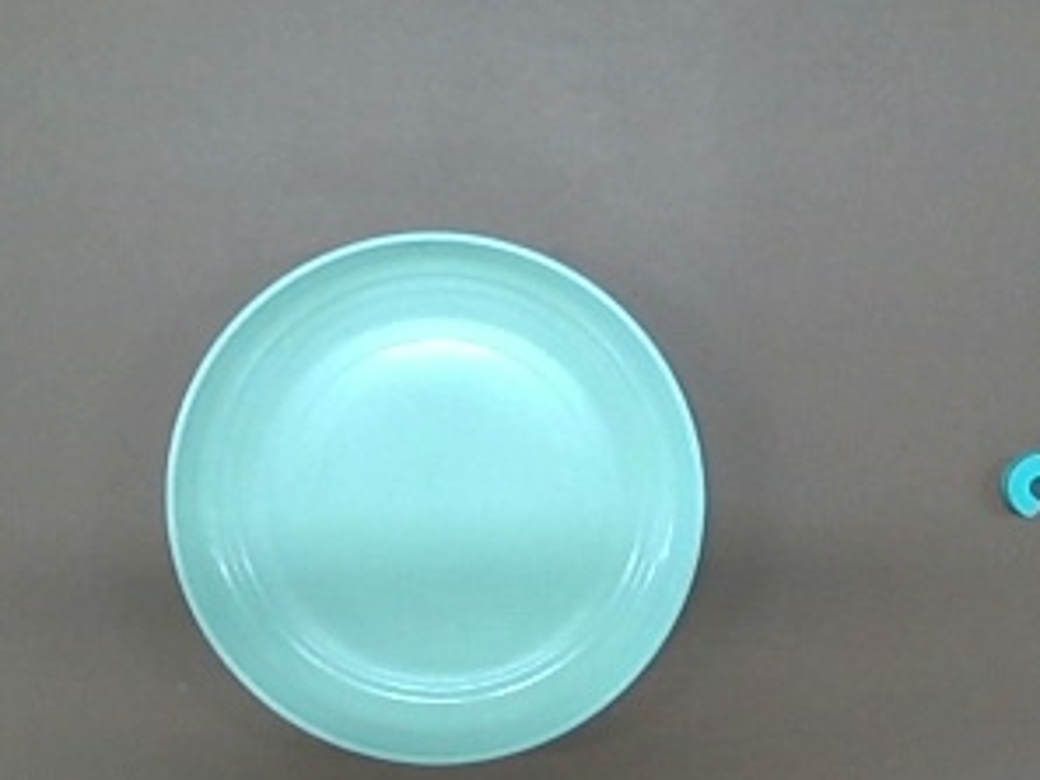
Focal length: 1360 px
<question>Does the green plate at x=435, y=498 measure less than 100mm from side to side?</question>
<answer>No.</answer>
